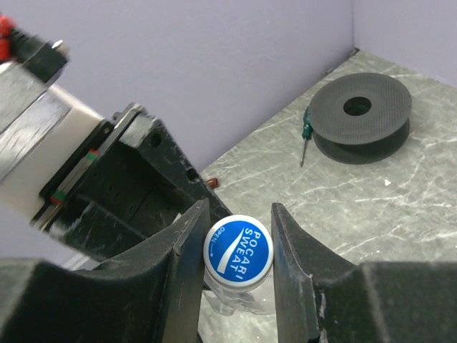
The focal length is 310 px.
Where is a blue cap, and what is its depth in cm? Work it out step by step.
Location: (239, 250)
Edges: (238, 215), (238, 288)
Size in the image = 288 − 215 = 73 px
Real size ≈ 2.9 cm
Depth = focal length × real size / size in the image = 310 × 2.9 / 73 = 12.3 cm
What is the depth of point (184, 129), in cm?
68.3
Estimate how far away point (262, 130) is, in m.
0.762
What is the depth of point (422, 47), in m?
0.670
